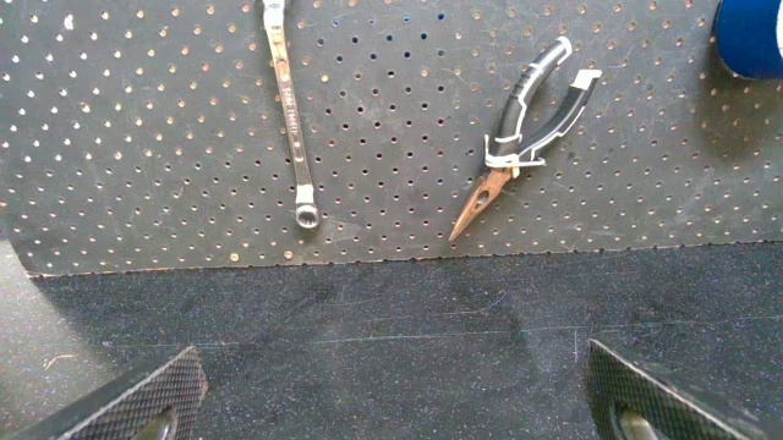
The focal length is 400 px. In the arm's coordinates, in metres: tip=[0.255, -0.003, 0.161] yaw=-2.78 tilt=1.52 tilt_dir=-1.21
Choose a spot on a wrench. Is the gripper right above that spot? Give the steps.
Wrench: at (288, 111)
Going straight down, the gripper lands: below the picture
Gap right in the picture ≈ -0.089 m
Gap up in the picture ≈ 0.234 m
Picture right, in the arm's axes = (cos(yaw), sin(yaw)) = (cos(-2.78), sin(-2.78)) = (-0.935, -0.354)
Picture up, in the arm's axes = (-sin(yaw), cos(yaw)) = (0.354, -0.935)
Move = gap right × picture right + gap up × picture up = -0.089 × (-0.935, -0.354) + 0.234 × (0.354, -0.935) = (0.166, -0.187) m
Goal = tip + move = (0.255, -0.003) + (0.166, -0.187) = (0.421, -0.190) m
Distance to move = √(0.166² + (-0.187)²) = 0.250 m
Lined up (within 0.02 m)? 0.250 ≥ 0.02, so no
